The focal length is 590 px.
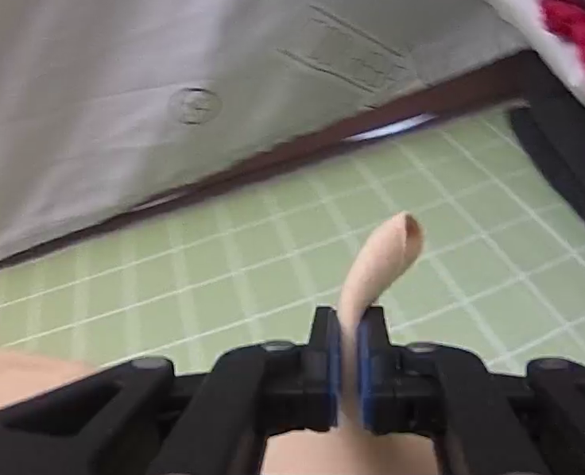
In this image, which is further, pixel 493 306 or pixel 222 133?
pixel 222 133

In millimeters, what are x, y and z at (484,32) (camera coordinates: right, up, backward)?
(154, 164, -438)

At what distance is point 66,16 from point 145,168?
0.125m

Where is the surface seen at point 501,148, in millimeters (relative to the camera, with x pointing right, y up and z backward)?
(161, 68, -432)

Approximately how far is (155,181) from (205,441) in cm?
37.9

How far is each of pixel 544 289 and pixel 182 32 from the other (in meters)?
0.281

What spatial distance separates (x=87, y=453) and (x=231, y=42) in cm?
34.8

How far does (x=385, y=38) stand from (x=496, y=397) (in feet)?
1.237

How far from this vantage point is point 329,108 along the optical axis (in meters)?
0.434

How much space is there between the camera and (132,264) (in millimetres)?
418

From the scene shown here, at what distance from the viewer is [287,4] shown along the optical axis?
367 millimetres

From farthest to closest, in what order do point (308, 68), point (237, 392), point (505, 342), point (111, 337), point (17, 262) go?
point (17, 262) > point (308, 68) > point (111, 337) > point (505, 342) > point (237, 392)

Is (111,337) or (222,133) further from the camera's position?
(222,133)

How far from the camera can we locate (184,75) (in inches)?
15.24

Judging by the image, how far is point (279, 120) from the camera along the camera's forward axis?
42.1 cm

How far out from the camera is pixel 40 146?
1.339ft

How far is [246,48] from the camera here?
38.0cm

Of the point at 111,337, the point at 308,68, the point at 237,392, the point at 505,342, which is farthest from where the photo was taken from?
the point at 308,68

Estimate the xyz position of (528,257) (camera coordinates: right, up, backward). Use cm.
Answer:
(14.1, -1.4, -33.5)

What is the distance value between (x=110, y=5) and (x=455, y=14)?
0.263m

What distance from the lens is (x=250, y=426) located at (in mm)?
77

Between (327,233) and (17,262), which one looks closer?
(327,233)

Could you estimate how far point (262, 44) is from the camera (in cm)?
38.0
